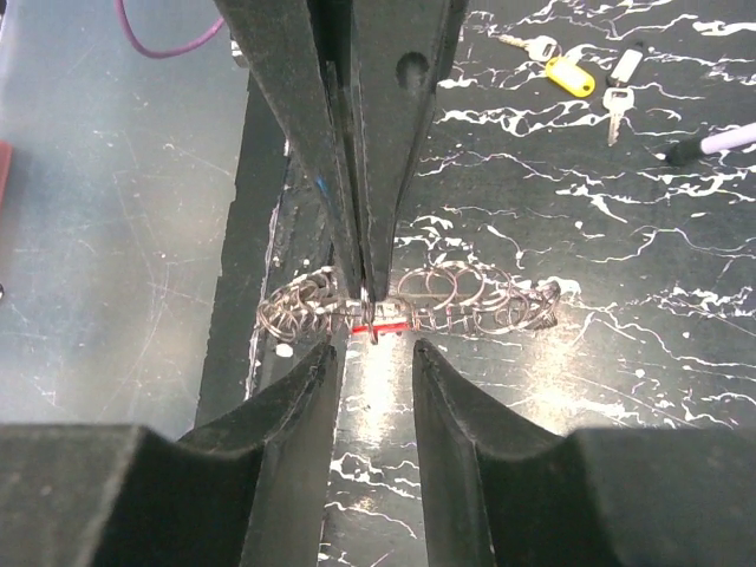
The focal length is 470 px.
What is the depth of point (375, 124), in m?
0.118
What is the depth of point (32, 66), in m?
0.585
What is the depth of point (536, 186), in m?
0.422
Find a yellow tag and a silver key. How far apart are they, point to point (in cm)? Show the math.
Yellow tag: at (562, 71), depth: about 42.4 cm
Silver key: at (618, 99), depth: about 41.4 cm
Offset across the image: about 5.5 cm
Depth offset = 42.4 - 41.4 = 1.0 cm
Distance = sqrt(offset across the image^2 + depth offset^2) = sqrt(5.5^2 + 1.0^2) = 5.6 cm
